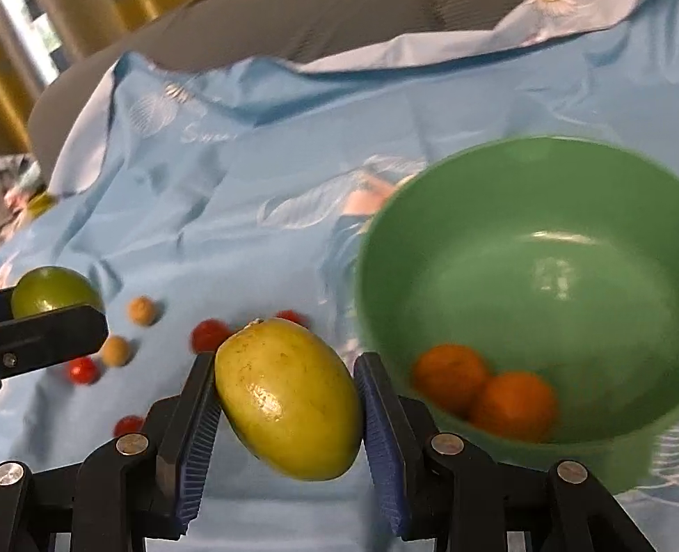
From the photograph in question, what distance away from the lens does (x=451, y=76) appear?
522mm

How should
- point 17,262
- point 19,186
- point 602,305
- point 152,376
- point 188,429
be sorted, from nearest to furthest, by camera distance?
1. point 188,429
2. point 602,305
3. point 152,376
4. point 17,262
5. point 19,186

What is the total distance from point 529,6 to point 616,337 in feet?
1.480

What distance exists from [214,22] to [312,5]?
15.7 cm

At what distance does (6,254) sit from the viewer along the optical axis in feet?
1.810

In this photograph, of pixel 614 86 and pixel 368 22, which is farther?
pixel 368 22

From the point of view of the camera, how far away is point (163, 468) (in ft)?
0.232

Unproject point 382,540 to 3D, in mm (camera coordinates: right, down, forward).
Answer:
(24, 127, 179)

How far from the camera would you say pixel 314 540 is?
0.555 ft

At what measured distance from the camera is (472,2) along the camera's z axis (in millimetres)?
499

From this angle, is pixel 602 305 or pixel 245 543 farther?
pixel 602 305

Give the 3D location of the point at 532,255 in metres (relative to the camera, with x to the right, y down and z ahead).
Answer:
(0.135, -0.013, 0.278)

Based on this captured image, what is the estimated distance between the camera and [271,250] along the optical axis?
0.368 m

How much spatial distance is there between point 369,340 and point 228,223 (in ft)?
0.779

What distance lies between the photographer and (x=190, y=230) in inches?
15.21

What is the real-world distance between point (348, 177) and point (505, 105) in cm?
22.1

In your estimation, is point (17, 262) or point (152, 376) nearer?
point (152, 376)

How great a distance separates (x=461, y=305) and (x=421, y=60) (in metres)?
0.403

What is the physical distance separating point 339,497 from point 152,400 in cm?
18.1

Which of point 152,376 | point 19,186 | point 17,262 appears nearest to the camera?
point 152,376

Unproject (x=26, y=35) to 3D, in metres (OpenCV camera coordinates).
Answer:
(-0.846, -0.663, 0.809)

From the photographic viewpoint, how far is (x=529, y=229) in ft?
0.926

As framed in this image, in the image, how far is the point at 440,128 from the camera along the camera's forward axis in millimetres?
433
